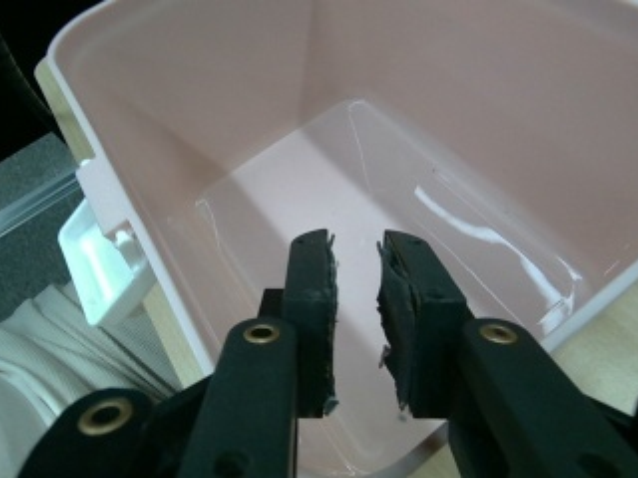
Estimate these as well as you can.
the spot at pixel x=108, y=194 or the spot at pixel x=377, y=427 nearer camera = spot at pixel x=108, y=194
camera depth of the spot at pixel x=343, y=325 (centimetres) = 22.4
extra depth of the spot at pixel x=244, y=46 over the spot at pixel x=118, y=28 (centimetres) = 4.1
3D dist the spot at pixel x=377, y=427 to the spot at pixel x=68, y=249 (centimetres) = 14.7
